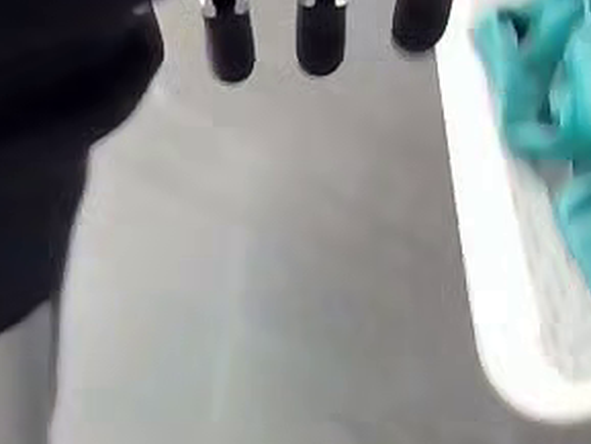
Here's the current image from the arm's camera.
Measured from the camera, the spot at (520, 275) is 0.30 m away.
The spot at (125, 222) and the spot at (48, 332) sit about 0.38 m from each other.
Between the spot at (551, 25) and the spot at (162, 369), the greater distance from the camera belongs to the spot at (162, 369).
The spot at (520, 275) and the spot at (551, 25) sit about 0.13 m from each other.
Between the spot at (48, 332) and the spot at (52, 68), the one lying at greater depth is the spot at (48, 332).
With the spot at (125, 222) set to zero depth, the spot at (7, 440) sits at -0.37 m.
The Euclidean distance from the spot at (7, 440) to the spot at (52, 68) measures 0.06 m.
